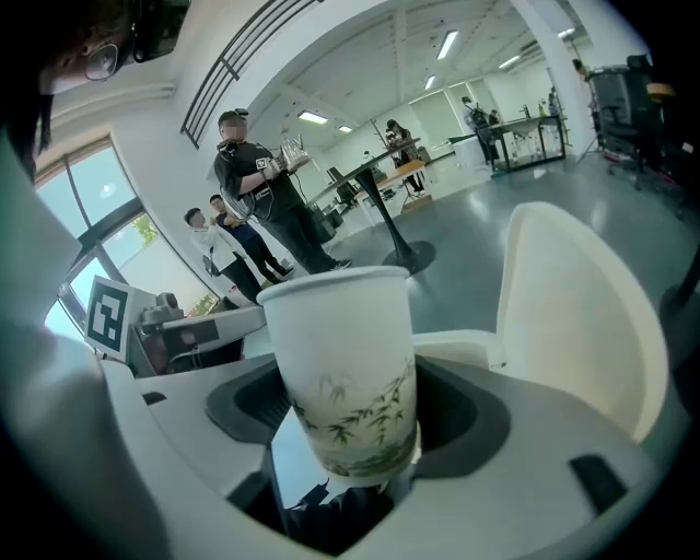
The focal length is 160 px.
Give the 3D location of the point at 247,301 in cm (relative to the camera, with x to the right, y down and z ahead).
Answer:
(-94.8, 16.7, 132.7)

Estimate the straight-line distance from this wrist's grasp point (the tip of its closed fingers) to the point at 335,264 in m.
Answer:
0.849

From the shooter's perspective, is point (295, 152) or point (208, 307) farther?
point (208, 307)

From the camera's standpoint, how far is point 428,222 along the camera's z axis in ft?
2.726

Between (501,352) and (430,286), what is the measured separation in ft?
1.389

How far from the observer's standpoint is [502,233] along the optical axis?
47.2 centimetres

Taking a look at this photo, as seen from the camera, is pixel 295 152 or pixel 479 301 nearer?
pixel 479 301

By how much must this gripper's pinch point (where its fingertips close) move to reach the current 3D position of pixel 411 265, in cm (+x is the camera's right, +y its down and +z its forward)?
(23.9, -12.3, 52.6)

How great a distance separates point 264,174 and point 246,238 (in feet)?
2.794

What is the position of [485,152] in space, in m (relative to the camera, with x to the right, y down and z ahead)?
(1.571, -1.557, 1.341)

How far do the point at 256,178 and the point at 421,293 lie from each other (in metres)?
0.750

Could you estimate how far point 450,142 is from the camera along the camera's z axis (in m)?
2.371

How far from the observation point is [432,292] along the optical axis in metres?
0.498

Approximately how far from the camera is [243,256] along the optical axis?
112.3cm

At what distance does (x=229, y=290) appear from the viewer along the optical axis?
4.197ft

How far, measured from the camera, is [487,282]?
39.9 centimetres

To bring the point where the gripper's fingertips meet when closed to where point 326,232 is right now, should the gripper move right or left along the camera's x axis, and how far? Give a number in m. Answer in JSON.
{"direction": "left", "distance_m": 0.404}

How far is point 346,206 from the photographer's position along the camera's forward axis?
3395 millimetres

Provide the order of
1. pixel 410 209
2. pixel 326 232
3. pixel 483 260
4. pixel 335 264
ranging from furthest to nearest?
pixel 326 232
pixel 410 209
pixel 335 264
pixel 483 260

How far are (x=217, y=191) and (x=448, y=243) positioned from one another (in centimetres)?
212.2

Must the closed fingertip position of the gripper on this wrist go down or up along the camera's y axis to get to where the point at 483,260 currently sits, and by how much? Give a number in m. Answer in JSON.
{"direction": "up", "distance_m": 0.125}

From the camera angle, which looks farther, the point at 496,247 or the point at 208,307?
the point at 208,307

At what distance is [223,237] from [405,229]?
128.7cm

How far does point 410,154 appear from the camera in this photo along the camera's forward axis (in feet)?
4.641

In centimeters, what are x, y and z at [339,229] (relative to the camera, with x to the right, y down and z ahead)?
(-22.4, -87.2, 259.5)

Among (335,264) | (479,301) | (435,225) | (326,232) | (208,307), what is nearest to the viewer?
(479,301)

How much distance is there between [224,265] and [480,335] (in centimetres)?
139.1
